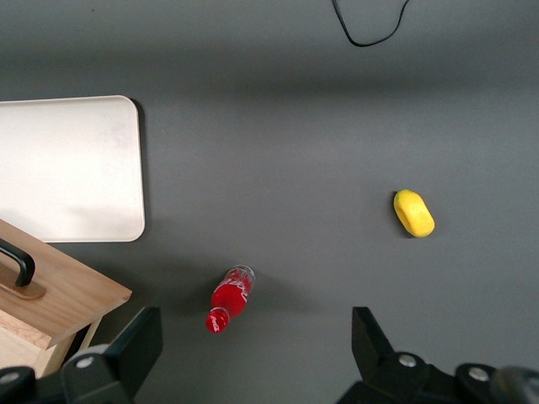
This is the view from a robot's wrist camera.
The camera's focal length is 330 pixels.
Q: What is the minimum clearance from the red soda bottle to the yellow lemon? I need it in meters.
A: 0.267
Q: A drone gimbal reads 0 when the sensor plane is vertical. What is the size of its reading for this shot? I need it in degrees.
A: 83
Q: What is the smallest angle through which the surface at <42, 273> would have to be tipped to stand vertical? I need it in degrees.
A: 2
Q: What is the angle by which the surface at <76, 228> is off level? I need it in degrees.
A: 1
